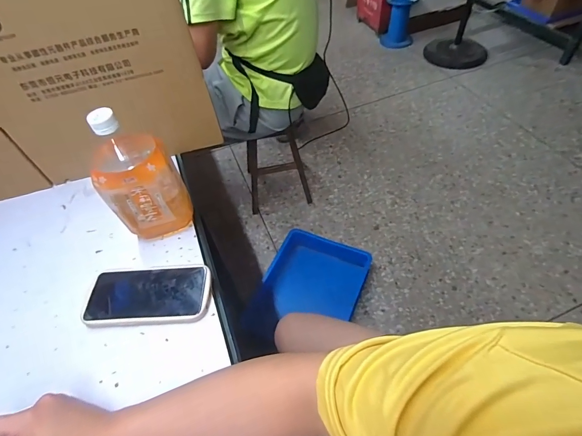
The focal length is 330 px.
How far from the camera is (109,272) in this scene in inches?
18.27

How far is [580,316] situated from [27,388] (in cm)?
141.1

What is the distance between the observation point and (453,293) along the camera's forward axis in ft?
3.703

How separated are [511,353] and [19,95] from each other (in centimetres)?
65.8

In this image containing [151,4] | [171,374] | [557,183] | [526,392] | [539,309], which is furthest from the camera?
[557,183]

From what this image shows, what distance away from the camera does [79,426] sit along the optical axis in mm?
302

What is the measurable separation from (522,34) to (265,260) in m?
2.129

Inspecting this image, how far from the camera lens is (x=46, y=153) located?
557mm

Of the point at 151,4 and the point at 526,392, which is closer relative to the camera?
the point at 526,392

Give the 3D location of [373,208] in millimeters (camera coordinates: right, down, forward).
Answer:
(351, -41, 1414)

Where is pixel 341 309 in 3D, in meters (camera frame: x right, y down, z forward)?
(0.166, 0.298, 1.076)

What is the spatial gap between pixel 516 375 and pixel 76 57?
23.80 inches

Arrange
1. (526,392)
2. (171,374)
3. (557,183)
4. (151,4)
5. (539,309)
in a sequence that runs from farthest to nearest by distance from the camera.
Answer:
(557,183), (539,309), (151,4), (171,374), (526,392)

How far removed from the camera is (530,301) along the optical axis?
110.5 centimetres

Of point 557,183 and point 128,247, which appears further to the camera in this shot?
point 557,183

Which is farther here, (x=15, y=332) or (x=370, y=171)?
(x=370, y=171)

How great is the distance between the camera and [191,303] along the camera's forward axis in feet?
1.422

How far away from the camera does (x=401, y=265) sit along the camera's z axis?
1.224 m

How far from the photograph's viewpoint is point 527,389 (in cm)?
15.3

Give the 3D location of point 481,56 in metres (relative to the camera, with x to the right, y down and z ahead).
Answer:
(1.200, -1.017, 2.084)

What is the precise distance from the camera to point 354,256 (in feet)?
3.749

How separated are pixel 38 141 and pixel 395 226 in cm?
116.9

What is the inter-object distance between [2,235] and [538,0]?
2.566m
